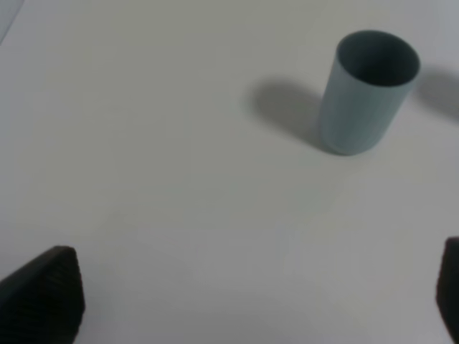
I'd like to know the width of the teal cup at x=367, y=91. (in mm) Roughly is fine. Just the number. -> 58
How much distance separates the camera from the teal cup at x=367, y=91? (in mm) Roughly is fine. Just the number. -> 320
